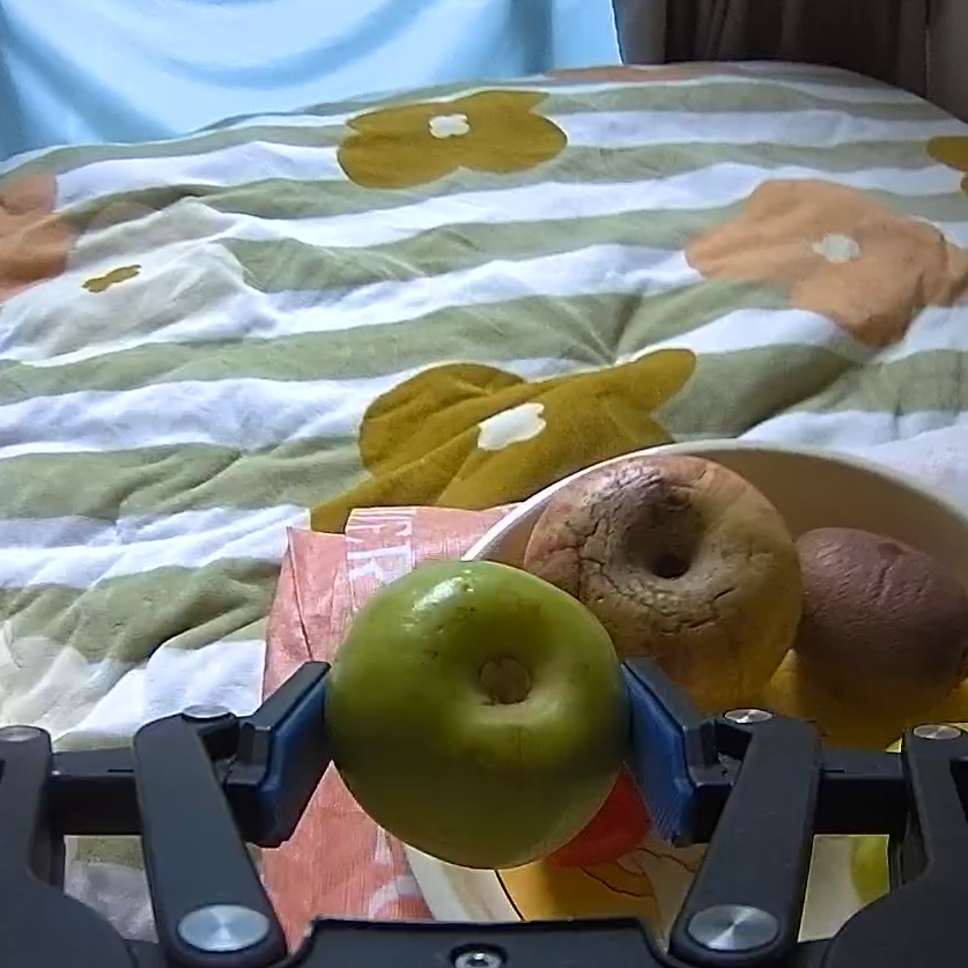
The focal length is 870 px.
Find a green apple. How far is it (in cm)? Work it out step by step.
Pixel: (480, 710)
Edges: (350, 628), (605, 798)
Size in the image = √((605 − 350)² + (798 − 628)²) = 306 px
Real size ≈ 4.8 cm
Depth = focal length × real size ÷ size in the image = 870 × 4.8 ÷ 306 = 13.6 cm
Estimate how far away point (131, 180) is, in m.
0.918
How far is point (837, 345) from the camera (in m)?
0.657
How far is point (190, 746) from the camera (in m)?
0.098
